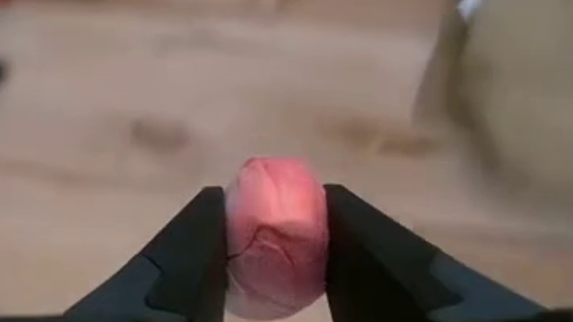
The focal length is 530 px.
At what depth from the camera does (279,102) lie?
0.272m

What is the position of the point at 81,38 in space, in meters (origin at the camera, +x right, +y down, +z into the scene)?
(-0.113, -0.068, 0.276)

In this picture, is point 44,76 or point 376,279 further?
point 44,76

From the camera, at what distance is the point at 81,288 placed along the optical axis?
0.993 feet

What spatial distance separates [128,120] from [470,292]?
243mm

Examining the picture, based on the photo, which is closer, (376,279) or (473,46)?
(376,279)

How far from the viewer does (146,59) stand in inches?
10.80

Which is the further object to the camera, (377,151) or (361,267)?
(377,151)

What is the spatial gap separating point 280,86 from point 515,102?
0.368 ft

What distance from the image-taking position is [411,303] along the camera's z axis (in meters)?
0.066

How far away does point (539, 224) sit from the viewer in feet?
0.889

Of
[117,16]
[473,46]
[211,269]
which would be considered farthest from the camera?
[117,16]

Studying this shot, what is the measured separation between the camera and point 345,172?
276 millimetres

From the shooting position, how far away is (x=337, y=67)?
26.6 cm

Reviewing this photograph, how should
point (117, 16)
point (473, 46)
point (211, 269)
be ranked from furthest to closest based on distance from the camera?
point (117, 16) > point (473, 46) > point (211, 269)

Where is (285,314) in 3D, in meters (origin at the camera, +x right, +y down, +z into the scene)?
(-0.001, 0.029, 0.102)

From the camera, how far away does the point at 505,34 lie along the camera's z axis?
25.2 centimetres

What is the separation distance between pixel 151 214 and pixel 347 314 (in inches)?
8.64

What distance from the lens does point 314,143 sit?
274 mm

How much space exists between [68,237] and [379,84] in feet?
0.634

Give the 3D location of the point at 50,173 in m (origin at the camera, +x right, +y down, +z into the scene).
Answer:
(-0.136, 0.008, 0.292)

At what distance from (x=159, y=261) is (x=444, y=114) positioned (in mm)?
218

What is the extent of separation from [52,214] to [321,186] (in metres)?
0.240
